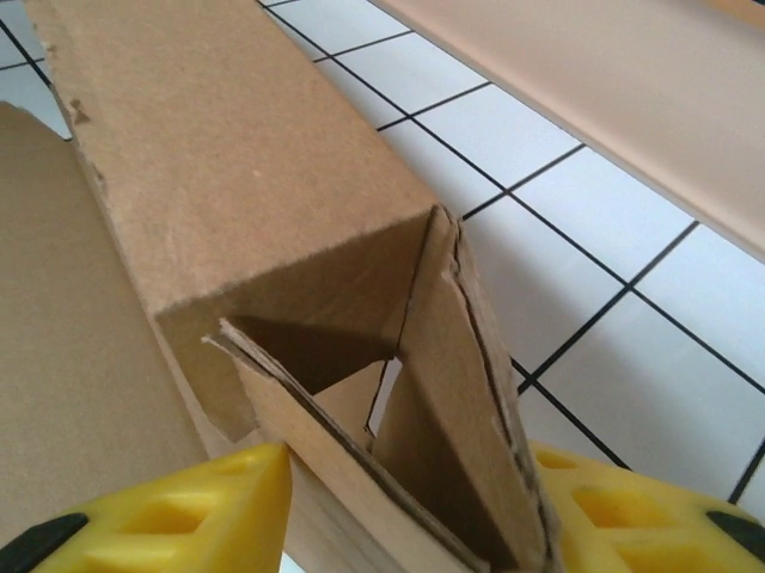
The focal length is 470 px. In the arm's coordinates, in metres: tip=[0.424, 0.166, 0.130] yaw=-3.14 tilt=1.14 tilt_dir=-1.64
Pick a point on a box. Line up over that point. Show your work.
Box: pixel (295, 265)
Spot straight below the gripper: (345, 562)
Gap right in the image: about -0.021 m
Gap up in the image: about 0.017 m
Image right, in the arm's axes = (cos(yaw), sin(yaw)) = (cos(-3.14), sin(-3.14)) = (-1.000, -0.002)
Image up, in the arm's axes = (-sin(yaw), cos(yaw)) = (0.002, -1.000)
Move = gap right * image right + gap up * image up = -0.021 * (-1.000, -0.002) + 0.017 * (0.002, -1.000) = (0.021, -0.017) m
Goal = tip + move = (0.424, 0.166) + (0.021, -0.017) = (0.445, 0.149) m
Distance to move = sqrt(0.021^2 + (-0.017)^2) = 0.027 m
Already lined up (within 0.02 m)? 0.027 >= 0.02, so no
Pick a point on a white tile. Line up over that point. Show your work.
White tile: pixel (586, 196)
Spot straight below the gripper: (345, 562)
Gap right in the image: about 0.158 m
Gap up in the image: about 0.229 m
Image right, in the arm's axes = (cos(yaw), sin(yaw)) = (cos(-3.14), sin(-3.14)) = (-1.000, -0.002)
Image up, in the arm's axes = (-sin(yaw), cos(yaw)) = (0.002, -1.000)
Move = gap right * image right + gap up * image up = 0.158 * (-1.000, -0.002) + 0.229 * (0.002, -1.000) = (-0.158, -0.229) m
Goal = tip + move = (0.424, 0.166) + (-0.158, -0.229) = (0.266, -0.063) m
Distance to move = sqrt((-0.158)^2 + (-0.229)^2) = 0.278 m
Already lined up (within 0.02 m)? 0.278 >= 0.02, so no
